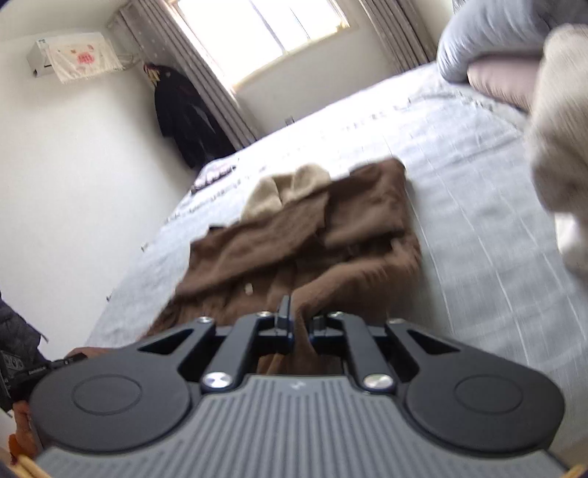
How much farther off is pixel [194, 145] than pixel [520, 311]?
2.28 m
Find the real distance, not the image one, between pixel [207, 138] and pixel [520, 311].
2.75 m
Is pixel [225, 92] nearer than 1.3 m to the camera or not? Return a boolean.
false
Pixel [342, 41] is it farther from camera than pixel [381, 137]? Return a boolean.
true
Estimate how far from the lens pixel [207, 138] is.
2.48 m
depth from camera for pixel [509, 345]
0.20 m
